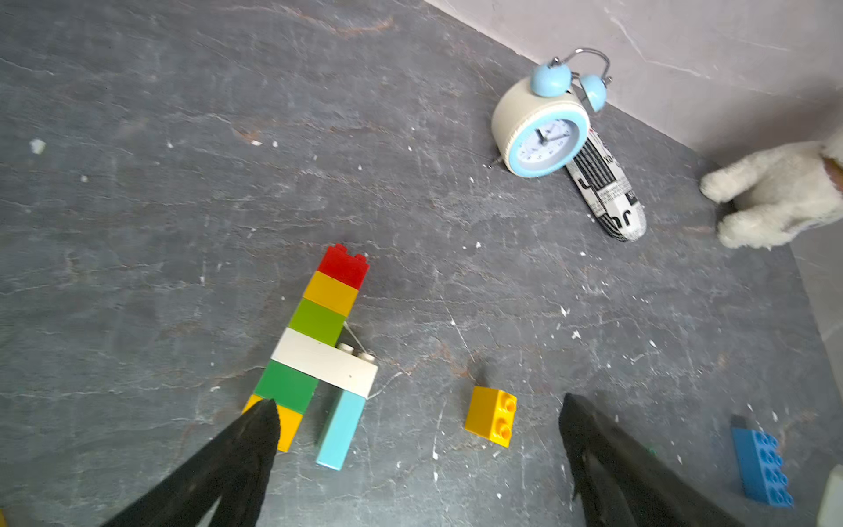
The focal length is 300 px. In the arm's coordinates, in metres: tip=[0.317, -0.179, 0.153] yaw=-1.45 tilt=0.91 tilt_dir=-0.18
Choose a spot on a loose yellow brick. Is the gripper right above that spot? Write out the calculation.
Loose yellow brick: pixel (491, 415)
Going straight down, the gripper lands at: (360, 400)
Error right in the image ≈ 0.092 m
Error up in the image ≈ -0.010 m
Image right, in the arm's axes = (cos(yaw), sin(yaw)) = (cos(-1.45), sin(-1.45)) = (0.121, -0.993)
Image up, in the arm's axes = (-sin(yaw), cos(yaw)) = (0.993, 0.121)
Move = error right * image right + error up * image up = 0.092 * (0.121, -0.993) + (-0.010) * (0.993, 0.121) = (0.001, -0.093) m
Goal = tip + move = (0.317, -0.179) + (0.001, -0.093) = (0.318, -0.272) m
Length of the move = sqrt(0.001^2 + (-0.093)^2) = 0.093 m
Lined up (within 0.02 m)? 0.093 >= 0.02, so no
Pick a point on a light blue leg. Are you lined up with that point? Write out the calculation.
Light blue leg: pixel (342, 428)
Going straight down, the gripper lands at: (360, 400)
Error right in the image ≈ -0.010 m
Error up in the image ≈ -0.014 m
Image right, in the arm's axes = (cos(yaw), sin(yaw)) = (cos(-1.45), sin(-1.45)) = (0.121, -0.993)
Image up, in the arm's axes = (-sin(yaw), cos(yaw)) = (0.993, 0.121)
Move = error right * image right + error up * image up = -0.010 * (0.121, -0.993) + (-0.014) * (0.993, 0.121) = (-0.015, 0.008) m
Goal = tip + move = (0.317, -0.179) + (-0.015, 0.008) = (0.302, -0.171) m
Length of the move = sqrt((-0.015)^2 + 0.008^2) = 0.017 m
Lined up (within 0.02 m)? 0.017 < 0.02, so yes
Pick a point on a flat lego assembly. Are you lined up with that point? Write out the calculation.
Flat lego assembly: pixel (319, 346)
Going straight down, the gripper lands at: (360, 400)
Error right in the image ≈ -0.029 m
Error up in the image ≈ 0.031 m
Image right, in the arm's axes = (cos(yaw), sin(yaw)) = (cos(-1.45), sin(-1.45)) = (0.121, -0.993)
Image up, in the arm's axes = (-sin(yaw), cos(yaw)) = (0.993, 0.121)
Move = error right * image right + error up * image up = -0.029 * (0.121, -0.993) + 0.031 * (0.993, 0.121) = (0.027, 0.033) m
Goal = tip + move = (0.317, -0.179) + (0.027, 0.033) = (0.344, -0.146) m
Length of the move = sqrt(0.027^2 + 0.033^2) = 0.043 m
Lined up (within 0.02 m)? 0.043 >= 0.02, so no
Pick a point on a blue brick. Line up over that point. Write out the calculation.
Blue brick: pixel (762, 467)
Going straight down, the gripper lands at: (360, 400)
Error right in the image ≈ 0.421 m
Error up in the image ≈ -0.068 m
Image right, in the arm's axes = (cos(yaw), sin(yaw)) = (cos(-1.45), sin(-1.45)) = (0.121, -0.993)
Image up, in the arm's axes = (-sin(yaw), cos(yaw)) = (0.993, 0.121)
Move = error right * image right + error up * image up = 0.421 * (0.121, -0.993) + (-0.068) * (0.993, 0.121) = (-0.017, -0.426) m
Goal = tip + move = (0.317, -0.179) + (-0.017, -0.426) = (0.300, -0.605) m
Length of the move = sqrt((-0.017)^2 + (-0.426)^2) = 0.426 m
Lined up already (within 0.02 m)? 0.426 >= 0.02, so no
